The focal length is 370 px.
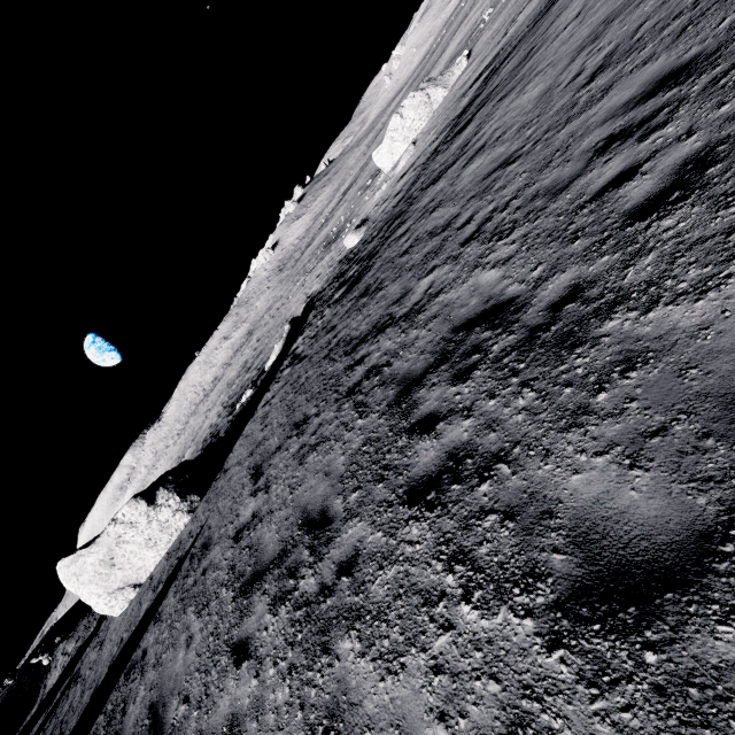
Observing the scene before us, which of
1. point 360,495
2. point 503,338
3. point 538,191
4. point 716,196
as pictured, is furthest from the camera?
point 538,191

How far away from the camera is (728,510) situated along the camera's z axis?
208cm

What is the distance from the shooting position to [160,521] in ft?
43.3

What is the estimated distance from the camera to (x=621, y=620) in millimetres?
2148

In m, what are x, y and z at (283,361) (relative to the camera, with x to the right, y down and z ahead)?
(-4.49, -0.34, 19.56)

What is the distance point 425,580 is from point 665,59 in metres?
8.21

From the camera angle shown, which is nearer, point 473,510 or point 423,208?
point 473,510

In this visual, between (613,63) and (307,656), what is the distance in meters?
11.1

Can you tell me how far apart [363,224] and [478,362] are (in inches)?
839

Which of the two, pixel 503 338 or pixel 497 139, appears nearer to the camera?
pixel 503 338

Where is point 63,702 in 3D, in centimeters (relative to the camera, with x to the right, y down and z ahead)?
(-978, 1078, 1184)

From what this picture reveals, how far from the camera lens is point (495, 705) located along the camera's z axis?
2393mm

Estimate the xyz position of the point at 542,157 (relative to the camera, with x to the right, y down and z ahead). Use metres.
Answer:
(3.48, -4.17, 7.31)

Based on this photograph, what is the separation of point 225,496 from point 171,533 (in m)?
4.07

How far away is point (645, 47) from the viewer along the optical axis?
6.47 meters

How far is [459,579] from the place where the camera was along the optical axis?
3.15 m

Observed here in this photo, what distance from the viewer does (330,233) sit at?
4253 centimetres

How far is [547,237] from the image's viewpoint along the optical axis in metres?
5.49

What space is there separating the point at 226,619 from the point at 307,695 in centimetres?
310

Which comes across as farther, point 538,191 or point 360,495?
point 538,191

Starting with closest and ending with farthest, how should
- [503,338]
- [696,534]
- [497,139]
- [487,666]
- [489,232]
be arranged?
[696,534], [487,666], [503,338], [489,232], [497,139]

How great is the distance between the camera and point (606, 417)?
3.01 m

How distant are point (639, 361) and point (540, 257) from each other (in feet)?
8.90
